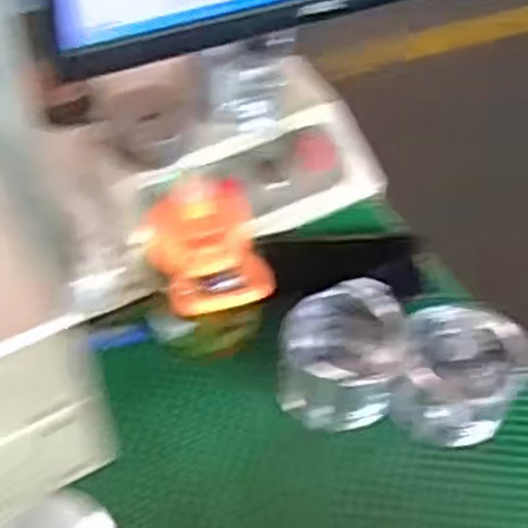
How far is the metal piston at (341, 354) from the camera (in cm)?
66.5
